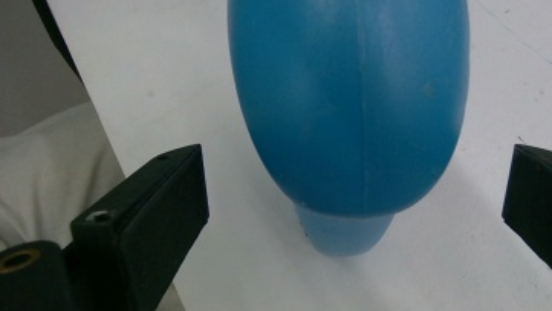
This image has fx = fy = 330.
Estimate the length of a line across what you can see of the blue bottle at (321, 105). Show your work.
True span ≈ 4.5 cm
Endpoints: (242, 105), (464, 105)
Span in the image = 464 - 242 = 222 px
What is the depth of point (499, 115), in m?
0.234
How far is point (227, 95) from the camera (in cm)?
24.7
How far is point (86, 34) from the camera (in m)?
0.275
